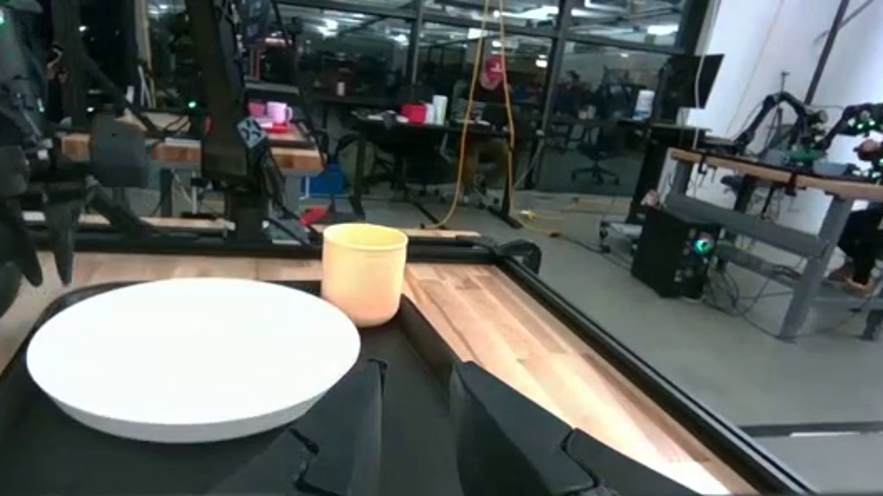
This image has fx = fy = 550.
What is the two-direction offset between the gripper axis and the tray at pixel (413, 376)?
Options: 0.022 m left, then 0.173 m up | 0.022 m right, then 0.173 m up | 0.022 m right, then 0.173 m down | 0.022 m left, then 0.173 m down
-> 0.022 m right, then 0.173 m down
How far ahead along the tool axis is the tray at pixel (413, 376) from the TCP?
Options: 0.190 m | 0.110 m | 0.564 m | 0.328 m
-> 0.328 m
